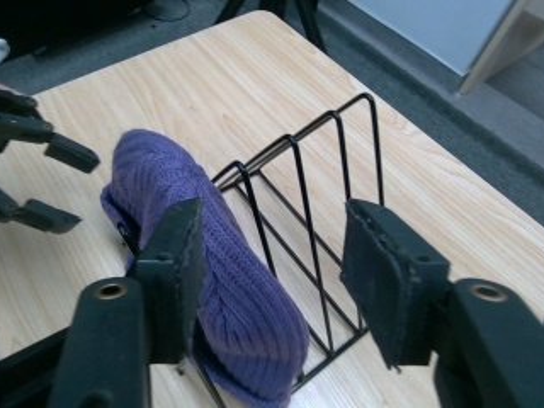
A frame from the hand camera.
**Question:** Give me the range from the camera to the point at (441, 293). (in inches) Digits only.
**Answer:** 2.9

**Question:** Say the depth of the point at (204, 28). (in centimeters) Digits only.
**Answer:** 148.5

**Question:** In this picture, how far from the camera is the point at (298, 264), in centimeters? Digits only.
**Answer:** 34.7

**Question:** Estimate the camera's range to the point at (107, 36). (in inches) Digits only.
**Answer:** 55.0

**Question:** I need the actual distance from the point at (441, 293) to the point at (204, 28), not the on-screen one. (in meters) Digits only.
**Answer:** 1.621

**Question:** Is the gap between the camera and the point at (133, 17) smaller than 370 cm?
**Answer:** yes

